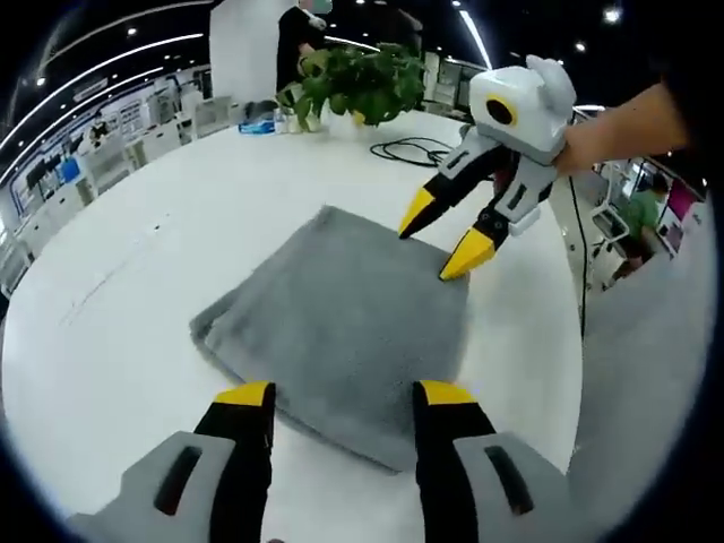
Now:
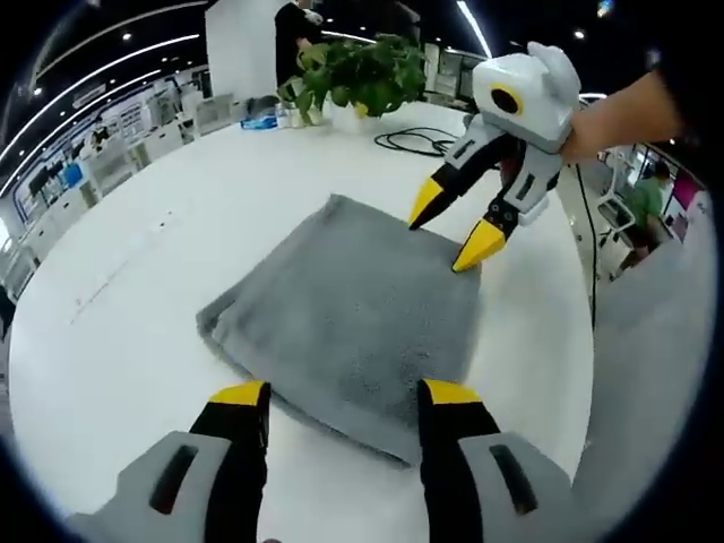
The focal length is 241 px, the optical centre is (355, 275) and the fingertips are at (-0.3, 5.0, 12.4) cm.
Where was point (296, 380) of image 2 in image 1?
[292, 385]
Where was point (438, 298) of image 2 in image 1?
[427, 305]
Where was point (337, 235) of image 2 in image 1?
[332, 243]
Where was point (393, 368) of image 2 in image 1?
[386, 372]
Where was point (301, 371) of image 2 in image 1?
[296, 375]
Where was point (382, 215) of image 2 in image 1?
[373, 225]
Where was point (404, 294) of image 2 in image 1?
[392, 304]
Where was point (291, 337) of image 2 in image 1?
[286, 342]
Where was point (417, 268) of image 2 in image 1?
[408, 276]
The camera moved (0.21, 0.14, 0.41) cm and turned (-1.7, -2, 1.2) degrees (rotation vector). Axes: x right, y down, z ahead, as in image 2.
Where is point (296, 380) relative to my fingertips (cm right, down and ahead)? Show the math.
Same point in image 1: (292, 385)
Lens distortion: small
With the camera's turn undone = (292, 385) rotated by (1.7, 2, -1.2) degrees = (304, 377)
Parallax in x = 304 − 296 = 8 px, too small to triangulate
Depth by eye ≈ 13.1 cm
Right of the camera ≈ -3.5 cm
Down from the camera ≈ 6.3 cm
Offset = (right, down, depth) − fingertips = (-3.5, 6.3, 13.1) − (-0.3, 5.0, 12.4) = (-3.2, 1.3, 0.7) cm
Between the fingers? maybe
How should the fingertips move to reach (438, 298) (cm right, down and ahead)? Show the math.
Same point in image 1: (427, 305)
Lens distortion: small
With the camera's turn undone = (427, 305) rotated by (1.7, 2, -1.2) degrees = (437, 296)
Parallax in y = 296 − 298 = -2 px, too small to triangulate
Depth by eye ≈ 16.7 cm
Right of the camera ≈ 6.0 cm
Down from the camera ≈ 1.6 cm
Offset = (right, down, depth) − fingertips = (6.0, 1.6, 16.7) − (-0.3, 5.0, 12.4) = (6.3, -3.4, 4.3) cm
Between the fingers? no
